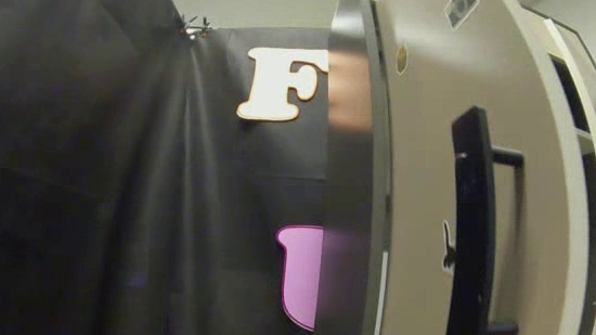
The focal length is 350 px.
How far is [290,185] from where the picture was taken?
95.7 cm

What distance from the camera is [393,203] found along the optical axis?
0.37 meters

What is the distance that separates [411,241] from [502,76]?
193 millimetres

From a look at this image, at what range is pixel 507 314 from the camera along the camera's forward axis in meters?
0.14

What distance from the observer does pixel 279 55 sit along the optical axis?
3.548ft

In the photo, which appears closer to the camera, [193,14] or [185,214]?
[185,214]

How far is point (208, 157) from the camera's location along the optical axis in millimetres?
990

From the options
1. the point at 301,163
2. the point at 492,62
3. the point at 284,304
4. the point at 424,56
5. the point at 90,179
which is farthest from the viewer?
the point at 301,163

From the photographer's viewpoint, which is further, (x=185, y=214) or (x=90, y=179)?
(x=185, y=214)

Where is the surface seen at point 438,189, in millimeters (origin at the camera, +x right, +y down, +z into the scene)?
(113, 15, 263)

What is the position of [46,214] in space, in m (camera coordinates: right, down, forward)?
(-0.376, 0.062, 0.416)

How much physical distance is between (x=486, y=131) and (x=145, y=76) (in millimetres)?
837

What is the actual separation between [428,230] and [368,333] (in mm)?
153

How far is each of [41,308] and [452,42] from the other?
24.74 inches

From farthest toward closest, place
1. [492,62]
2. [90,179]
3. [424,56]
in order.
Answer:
1. [90,179]
2. [424,56]
3. [492,62]

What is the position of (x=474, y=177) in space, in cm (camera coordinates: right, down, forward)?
(8.1, 0.1, 14.5)

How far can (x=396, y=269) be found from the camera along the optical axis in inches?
13.02

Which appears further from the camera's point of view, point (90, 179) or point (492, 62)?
point (90, 179)

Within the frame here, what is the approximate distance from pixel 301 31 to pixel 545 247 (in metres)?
1.15

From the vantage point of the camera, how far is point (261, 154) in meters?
0.98

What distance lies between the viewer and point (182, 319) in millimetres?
842

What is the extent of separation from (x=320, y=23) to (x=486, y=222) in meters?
1.20

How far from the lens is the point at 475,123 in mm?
146
